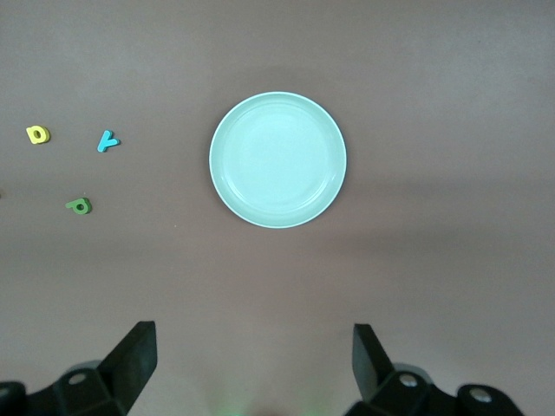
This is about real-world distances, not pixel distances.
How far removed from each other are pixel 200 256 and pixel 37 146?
29.5 centimetres

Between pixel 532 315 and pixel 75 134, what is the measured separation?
81.2cm

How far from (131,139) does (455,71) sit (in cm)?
48.1

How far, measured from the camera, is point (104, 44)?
1.510 feet

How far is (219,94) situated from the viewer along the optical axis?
480mm

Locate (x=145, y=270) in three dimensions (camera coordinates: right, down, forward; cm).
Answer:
(-22.4, 10.3, 55.8)

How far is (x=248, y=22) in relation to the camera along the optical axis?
1.493 feet

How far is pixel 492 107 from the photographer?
1.607 feet

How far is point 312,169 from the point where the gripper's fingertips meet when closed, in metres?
0.368

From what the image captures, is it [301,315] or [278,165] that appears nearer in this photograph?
[278,165]

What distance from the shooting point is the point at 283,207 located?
52.1 centimetres

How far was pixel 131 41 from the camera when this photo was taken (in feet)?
1.508

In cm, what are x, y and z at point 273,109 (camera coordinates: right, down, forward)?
(-0.9, -14.3, 47.9)

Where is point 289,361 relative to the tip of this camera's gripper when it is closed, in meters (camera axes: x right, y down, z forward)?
(0.028, 0.220, 0.449)

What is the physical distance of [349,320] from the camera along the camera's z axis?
588 millimetres

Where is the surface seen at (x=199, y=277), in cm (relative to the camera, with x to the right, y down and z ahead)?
(-13.4, 11.5, 56.3)

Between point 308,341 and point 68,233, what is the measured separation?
17.49 inches

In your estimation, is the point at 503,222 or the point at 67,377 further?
the point at 503,222

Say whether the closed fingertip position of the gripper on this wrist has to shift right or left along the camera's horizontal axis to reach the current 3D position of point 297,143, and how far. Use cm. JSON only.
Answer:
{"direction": "right", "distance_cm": 3.8}

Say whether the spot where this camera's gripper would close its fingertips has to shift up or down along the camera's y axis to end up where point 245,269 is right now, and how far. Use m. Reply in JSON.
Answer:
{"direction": "down", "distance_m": 0.041}

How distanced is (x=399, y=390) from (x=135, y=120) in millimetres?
497

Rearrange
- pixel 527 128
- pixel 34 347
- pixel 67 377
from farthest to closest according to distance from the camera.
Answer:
pixel 34 347 → pixel 527 128 → pixel 67 377

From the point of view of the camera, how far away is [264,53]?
46.6 centimetres

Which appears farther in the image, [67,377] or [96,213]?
[96,213]

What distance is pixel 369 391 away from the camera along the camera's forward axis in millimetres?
120

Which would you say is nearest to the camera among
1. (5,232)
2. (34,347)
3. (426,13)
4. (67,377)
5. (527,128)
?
(67,377)

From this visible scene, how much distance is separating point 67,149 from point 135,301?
269 mm
